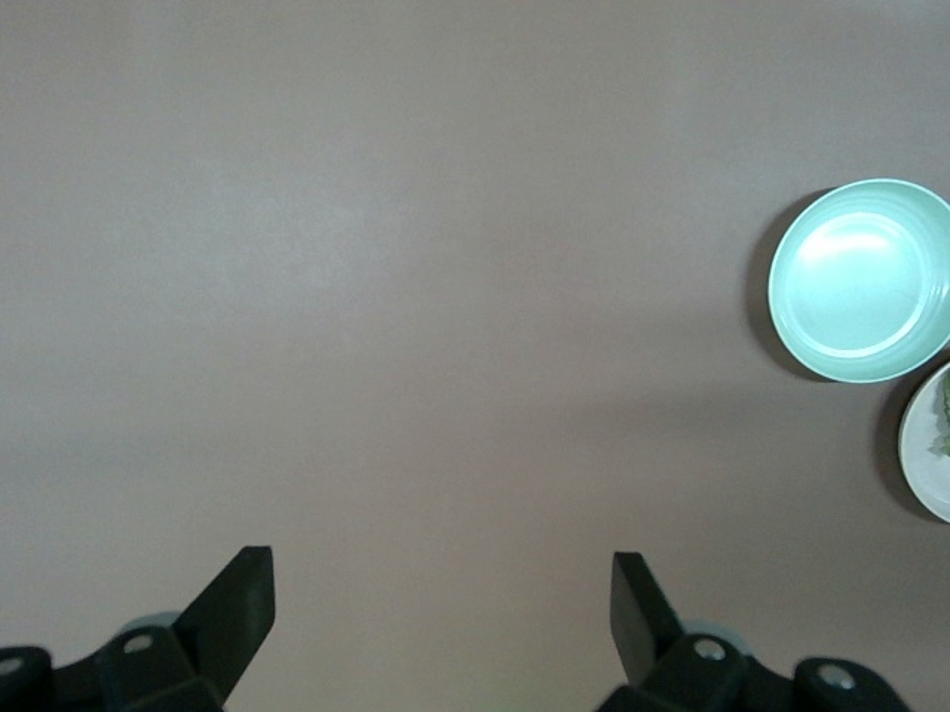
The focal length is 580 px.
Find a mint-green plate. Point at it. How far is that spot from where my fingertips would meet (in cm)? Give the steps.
Where the fingertips would meet: at (443, 579), depth: about 16.4 cm
Mint-green plate: at (858, 281), depth: about 57.8 cm
Forward = object depth - fingertip depth = 57.8 - 16.4 = 41.4 cm
Right of the fingertips: about 39.4 cm
Down from the fingertips: about -14.5 cm
Total distance = sqrt(forward^2 + right^2 + down^2) = sqrt(41.4^2 + 39.4^2 + (-14.5)^2) = 59.0 cm
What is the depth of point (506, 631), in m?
0.651
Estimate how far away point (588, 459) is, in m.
0.618
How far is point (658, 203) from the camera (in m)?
0.575
